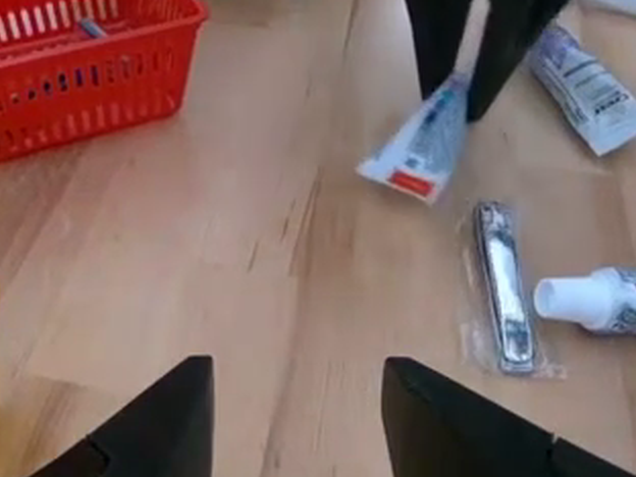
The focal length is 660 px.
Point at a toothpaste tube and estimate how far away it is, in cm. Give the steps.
Pixel: (610, 119)
Edge pixels: (567, 118), (608, 73)
Apparent span = sqrt((608 - 567)^2 + (118 - 73)^2) = 61 px
Actual span ≈ 2.9 cm
Distance = focal length * actual span / apparent span = 660 * 2.9 / 61 = 31.4 cm
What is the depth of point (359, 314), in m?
0.259
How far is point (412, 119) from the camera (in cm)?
31.1
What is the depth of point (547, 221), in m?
0.291
